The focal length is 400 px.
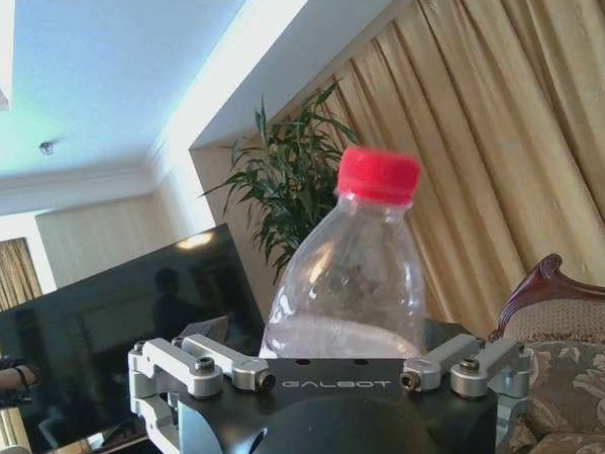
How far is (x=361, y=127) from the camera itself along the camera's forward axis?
103.50 inches

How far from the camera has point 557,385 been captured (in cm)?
123.4

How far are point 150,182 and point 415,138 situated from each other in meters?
2.206

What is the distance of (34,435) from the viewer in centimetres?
217.4

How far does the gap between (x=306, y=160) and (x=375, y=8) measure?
85.7cm

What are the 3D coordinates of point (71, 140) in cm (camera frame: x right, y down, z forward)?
(-151.5, -57.0, 258.4)

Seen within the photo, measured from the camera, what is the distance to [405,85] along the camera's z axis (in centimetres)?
234.6

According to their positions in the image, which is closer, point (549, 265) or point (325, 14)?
point (549, 265)

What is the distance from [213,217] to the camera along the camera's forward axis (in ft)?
8.914

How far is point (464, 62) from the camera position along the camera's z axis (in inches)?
81.98

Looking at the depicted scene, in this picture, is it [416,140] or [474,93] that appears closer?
[474,93]

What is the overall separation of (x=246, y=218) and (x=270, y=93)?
2.822 feet

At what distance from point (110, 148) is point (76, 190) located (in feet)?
1.787

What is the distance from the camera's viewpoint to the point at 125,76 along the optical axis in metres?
2.190

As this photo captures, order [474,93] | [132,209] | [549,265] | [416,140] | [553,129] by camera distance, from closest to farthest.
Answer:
[549,265]
[553,129]
[474,93]
[416,140]
[132,209]

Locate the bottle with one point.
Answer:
[349, 282]

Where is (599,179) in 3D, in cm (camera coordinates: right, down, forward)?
(133.5, -21.3, 176.0)

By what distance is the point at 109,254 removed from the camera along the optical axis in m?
3.216
